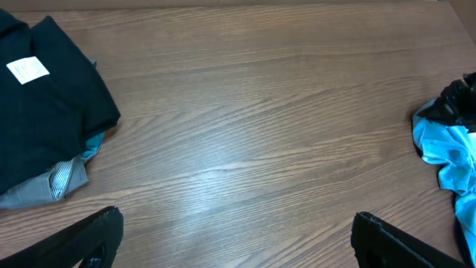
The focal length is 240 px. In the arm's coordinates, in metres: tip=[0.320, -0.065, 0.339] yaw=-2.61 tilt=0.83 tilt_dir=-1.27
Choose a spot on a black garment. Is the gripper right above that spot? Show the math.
Black garment: pixel (58, 109)
Where the gripper would land: (188, 220)
Gap right in the picture ≈ -0.180 m
Gap up in the picture ≈ 0.129 m
Picture right, in the arm's axes = (cos(yaw), sin(yaw)) = (cos(-2.61), sin(-2.61)) = (-0.862, -0.507)
Picture up, in the arm's axes = (-sin(yaw), cos(yaw)) = (0.507, -0.862)
Move = gap right · picture right + gap up · picture up = -0.180 · (-0.862, -0.507) + 0.129 · (0.507, -0.862) = (0.221, -0.020) m
Goal = tip + move = (0.320, -0.065) + (0.221, -0.020) = (0.541, -0.085) m
Length of the move = √(0.221² + (-0.020)²) = 0.222 m
Lined up (within 0.02 m)? 0.222 ≥ 0.02, so no
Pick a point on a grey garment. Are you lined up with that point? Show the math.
Grey garment: pixel (45, 189)
Where the gripper would land: (188, 220)
Gap right in the picture ≈ -0.189 m
Gap up in the picture ≈ 0.035 m
Picture right, in the arm's axes = (cos(yaw), sin(yaw)) = (cos(-2.61), sin(-2.61)) = (-0.862, -0.507)
Picture up, in the arm's axes = (-sin(yaw), cos(yaw)) = (0.507, -0.862)
Move = gap right · picture right + gap up · picture up = -0.189 · (-0.862, -0.507) + 0.035 · (0.507, -0.862) = (0.181, 0.066) m
Goal = tip + move = (0.320, -0.065) + (0.181, 0.066) = (0.501, 0.001) m
Length of the move = √(0.181² + 0.066²) = 0.193 m
Lined up (within 0.02 m)? 0.193 ≥ 0.02, so no
